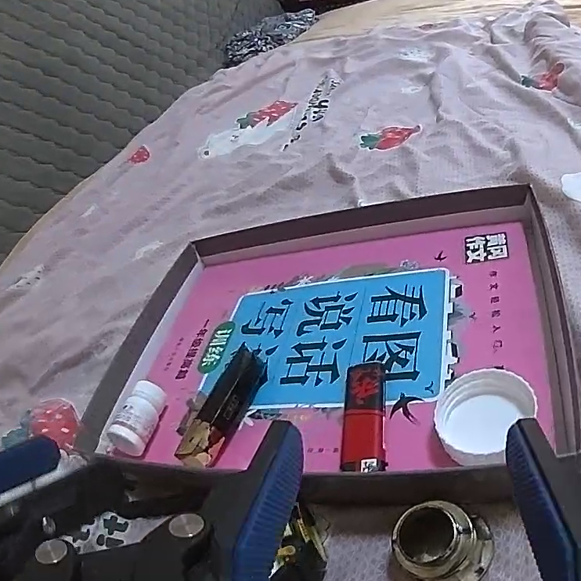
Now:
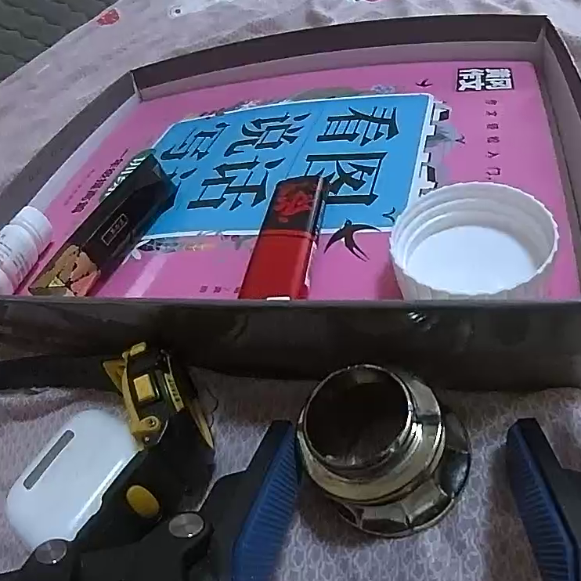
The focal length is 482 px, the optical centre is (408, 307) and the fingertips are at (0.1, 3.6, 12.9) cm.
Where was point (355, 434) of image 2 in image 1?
[427, 540]
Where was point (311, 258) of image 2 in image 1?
[383, 428]
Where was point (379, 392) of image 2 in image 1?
[435, 517]
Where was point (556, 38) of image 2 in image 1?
[537, 209]
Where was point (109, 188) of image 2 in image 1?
[203, 358]
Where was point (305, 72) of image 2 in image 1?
[343, 245]
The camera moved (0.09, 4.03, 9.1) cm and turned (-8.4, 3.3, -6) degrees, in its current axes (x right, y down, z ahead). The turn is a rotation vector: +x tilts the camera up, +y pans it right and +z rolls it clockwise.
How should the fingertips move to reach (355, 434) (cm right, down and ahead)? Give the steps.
In image 1: (427, 540)
Lens distortion: too large to triangulate
Depth ~ 10.9 cm
Right of the camera = (x - centre x) * depth / focal length = (355 - 408) * 10.9 / 482 = -1.2 cm
Down from the camera = (y - centre y) * depth / focal length = (434 - 307) * 10.9 / 482 = 2.9 cm
From the fingertips = (right, down, depth) - fingertips = (-1.2, 2.9, 10.9) - (0.1, 3.6, 12.9) = (-1.3, -0.7, -2.0) cm
Would the fingertips close on that exact spot? maybe
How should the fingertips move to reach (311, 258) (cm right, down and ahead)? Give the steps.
In image 1: (383, 428)
Lens distortion: small
With the camera's turn undone = (383, 428) rotated by (8.4, -3.3, 6) degrees = (347, 351)
Disparity in y = 351 - 258 = 93 px
Pixels from centre = 351 - 307 = 44 px
Depth = (focal length * move down - pixels from centre * move ahead) / disparity = (482 * 4.03 - 44 * 9.1) / 93 = (1942.46 - 400.4) / 93 = 1542.06 / 93 = 16.6 cm
Right of the camera = (x - centre x) * depth / focal length = (311 - 408) * 16.6 / 482 = -3.3 cm
Down from the camera = (y - centre y) * depth / focal length = (258 - 307) * 16.6 / 482 = -1.7 cm
From the fingertips = (right, down, depth) - fingertips = (-3.3, -1.7, 16.6) - (0.1, 3.6, 12.9) = (-3.4, -5.3, 3.7) cm
Would the fingertips close on that exact spot? no
